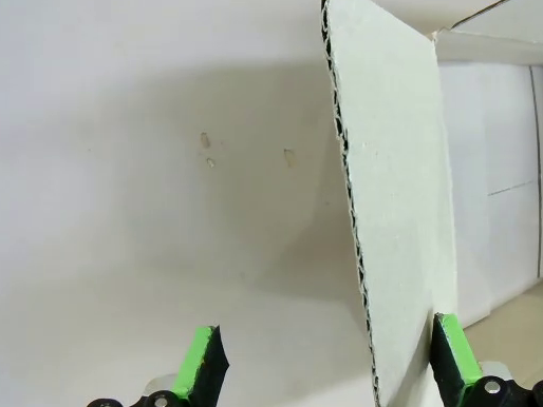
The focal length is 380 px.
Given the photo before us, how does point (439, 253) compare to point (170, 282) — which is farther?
point (170, 282)

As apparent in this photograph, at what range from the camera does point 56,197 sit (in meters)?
0.216

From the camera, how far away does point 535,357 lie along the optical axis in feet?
0.826

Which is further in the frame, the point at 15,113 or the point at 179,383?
the point at 15,113

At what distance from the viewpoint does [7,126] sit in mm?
200

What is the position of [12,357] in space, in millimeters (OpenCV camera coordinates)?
(-187, 107, 214)

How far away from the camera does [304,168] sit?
26.1cm

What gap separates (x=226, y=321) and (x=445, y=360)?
0.569ft

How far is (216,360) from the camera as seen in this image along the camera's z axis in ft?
0.423

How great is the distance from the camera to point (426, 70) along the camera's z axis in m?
0.139

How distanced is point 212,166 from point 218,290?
0.274 feet

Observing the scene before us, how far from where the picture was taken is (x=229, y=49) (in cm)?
23.6

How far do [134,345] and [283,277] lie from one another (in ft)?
0.379

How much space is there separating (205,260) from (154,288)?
1.52 inches

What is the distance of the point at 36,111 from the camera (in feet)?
0.672

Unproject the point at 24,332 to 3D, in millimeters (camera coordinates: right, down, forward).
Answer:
(-172, 87, 216)

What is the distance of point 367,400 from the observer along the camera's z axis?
12.02 inches

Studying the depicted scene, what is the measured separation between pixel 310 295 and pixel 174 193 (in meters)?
0.121

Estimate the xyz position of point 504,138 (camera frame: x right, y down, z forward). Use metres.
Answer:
(0.219, -0.063, 0.312)

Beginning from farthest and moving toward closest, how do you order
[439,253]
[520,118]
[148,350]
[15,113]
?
[520,118]
[148,350]
[15,113]
[439,253]

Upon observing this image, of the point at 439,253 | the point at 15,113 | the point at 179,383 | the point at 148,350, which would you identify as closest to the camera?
the point at 179,383

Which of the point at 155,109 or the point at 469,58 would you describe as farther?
the point at 469,58

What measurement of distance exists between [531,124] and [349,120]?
1.140 ft
